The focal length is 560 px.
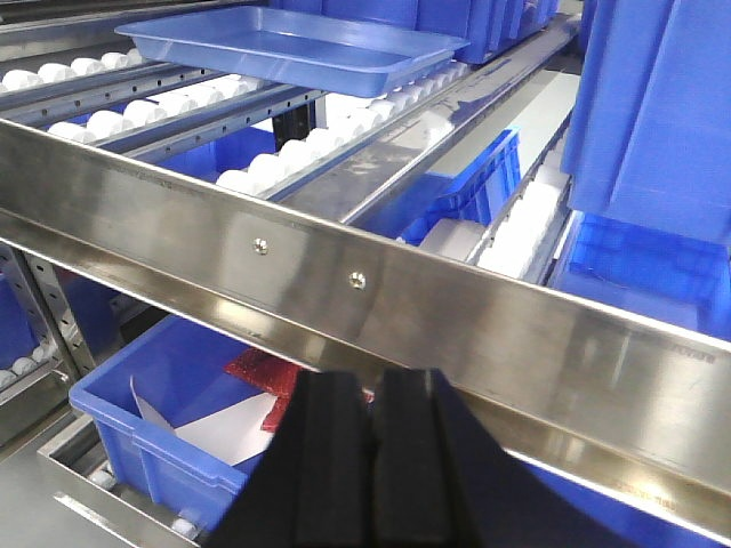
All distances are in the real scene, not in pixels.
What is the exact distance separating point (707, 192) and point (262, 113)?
422mm

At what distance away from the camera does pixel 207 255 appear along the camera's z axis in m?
0.333

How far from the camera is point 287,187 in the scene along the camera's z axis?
37.0cm

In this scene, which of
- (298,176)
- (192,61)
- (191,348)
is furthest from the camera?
(191,348)

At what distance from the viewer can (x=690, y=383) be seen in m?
0.222

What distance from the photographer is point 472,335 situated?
26.2cm

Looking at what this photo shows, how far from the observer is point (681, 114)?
29.4 cm

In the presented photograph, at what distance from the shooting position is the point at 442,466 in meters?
0.086

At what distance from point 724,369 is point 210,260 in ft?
0.847

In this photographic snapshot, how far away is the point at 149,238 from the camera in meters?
0.354

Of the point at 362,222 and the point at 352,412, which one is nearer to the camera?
the point at 352,412

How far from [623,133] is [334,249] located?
179 mm

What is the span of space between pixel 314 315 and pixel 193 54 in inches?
15.73

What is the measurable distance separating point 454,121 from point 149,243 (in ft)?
0.786

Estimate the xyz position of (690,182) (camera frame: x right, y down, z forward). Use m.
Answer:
(0.176, -0.039, 0.308)

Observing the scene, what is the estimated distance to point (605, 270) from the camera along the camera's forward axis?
1.145 m

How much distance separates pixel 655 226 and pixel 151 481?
66.8 centimetres

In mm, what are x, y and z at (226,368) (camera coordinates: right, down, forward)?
(-230, 189, 945)

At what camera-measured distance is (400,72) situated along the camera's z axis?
54.7cm

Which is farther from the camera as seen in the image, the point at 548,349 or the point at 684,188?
the point at 684,188

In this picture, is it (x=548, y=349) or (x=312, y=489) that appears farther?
(x=548, y=349)

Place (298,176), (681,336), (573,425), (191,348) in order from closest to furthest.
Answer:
1. (681,336)
2. (573,425)
3. (298,176)
4. (191,348)

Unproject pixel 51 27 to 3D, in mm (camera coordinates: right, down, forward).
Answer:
(-338, -245, 616)
